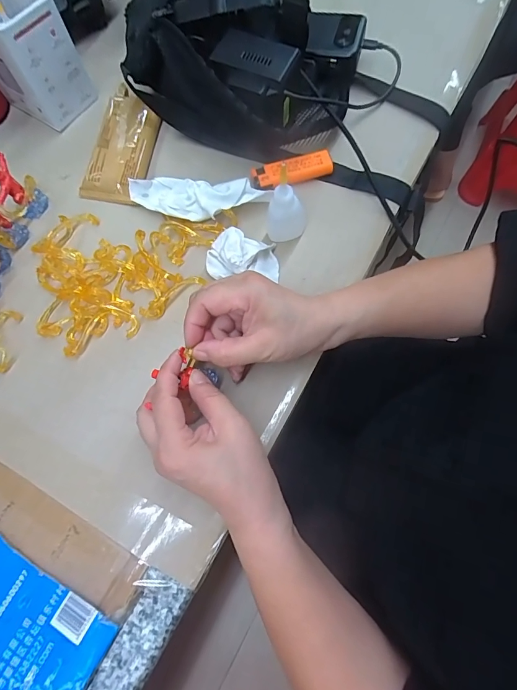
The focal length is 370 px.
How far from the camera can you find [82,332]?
13.02 inches

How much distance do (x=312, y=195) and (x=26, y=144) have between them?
12.91 inches

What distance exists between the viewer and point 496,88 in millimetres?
1145

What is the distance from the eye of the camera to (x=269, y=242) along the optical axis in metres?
0.35

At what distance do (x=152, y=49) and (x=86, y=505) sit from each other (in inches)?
15.98

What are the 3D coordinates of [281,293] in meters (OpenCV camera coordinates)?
(0.016, -0.037, 0.266)

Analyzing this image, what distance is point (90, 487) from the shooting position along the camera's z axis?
29.3 centimetres

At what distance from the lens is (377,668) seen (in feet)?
0.76

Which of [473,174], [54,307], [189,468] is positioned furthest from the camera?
[473,174]

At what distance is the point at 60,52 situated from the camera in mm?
368

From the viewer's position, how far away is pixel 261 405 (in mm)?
315

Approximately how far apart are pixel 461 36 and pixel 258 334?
1.769ft

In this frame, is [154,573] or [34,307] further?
[34,307]

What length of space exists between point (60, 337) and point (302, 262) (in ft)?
0.76

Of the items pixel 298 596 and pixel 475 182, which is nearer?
pixel 298 596

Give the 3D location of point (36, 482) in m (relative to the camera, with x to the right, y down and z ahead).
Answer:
(-0.179, 0.111, 0.295)

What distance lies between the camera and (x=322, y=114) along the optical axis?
0.36m

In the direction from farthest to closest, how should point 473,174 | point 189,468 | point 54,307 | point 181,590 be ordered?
point 473,174 > point 54,307 > point 181,590 > point 189,468

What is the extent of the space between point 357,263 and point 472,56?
1.338 feet

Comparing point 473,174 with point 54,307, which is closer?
point 54,307

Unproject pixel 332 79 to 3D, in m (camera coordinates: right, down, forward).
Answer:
(0.081, -0.292, 0.402)

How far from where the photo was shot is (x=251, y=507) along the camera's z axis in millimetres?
242

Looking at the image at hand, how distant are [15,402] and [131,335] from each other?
11.3 centimetres
